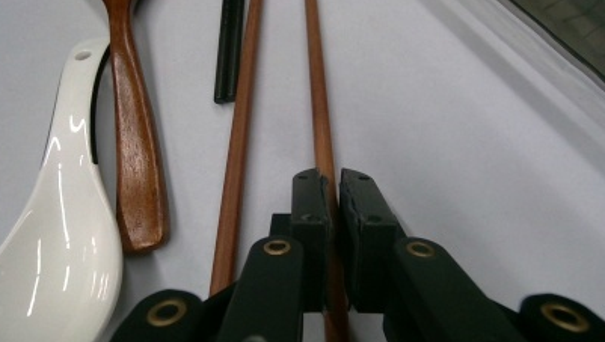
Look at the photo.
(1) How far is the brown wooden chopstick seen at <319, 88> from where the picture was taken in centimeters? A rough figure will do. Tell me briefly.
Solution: 13 centimeters from the camera.
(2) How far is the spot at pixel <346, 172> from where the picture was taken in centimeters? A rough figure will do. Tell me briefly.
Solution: I'd estimate 9 centimeters.
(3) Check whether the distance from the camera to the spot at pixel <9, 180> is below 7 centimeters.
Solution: No
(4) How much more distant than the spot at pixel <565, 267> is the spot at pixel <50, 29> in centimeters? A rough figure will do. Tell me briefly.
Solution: 5 centimeters behind.
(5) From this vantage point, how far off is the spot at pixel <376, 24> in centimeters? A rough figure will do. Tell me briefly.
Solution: 14 centimeters.
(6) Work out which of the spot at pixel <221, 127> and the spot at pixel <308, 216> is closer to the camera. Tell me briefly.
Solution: Pretty sure it's the spot at pixel <308, 216>.
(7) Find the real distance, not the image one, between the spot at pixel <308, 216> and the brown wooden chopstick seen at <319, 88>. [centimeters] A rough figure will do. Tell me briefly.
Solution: That's roughly 7 centimeters.
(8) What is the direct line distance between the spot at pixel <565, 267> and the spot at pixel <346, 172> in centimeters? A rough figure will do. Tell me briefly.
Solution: Approximately 7 centimeters.
